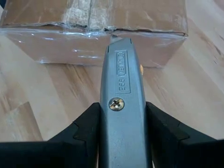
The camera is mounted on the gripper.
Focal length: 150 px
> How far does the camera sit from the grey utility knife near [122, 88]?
100 millimeters.
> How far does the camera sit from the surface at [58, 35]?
170 millimeters.
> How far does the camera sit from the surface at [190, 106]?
224 millimeters.
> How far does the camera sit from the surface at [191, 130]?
67 millimeters.
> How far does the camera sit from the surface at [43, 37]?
175 millimeters.
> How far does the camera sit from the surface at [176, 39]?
169 millimeters.
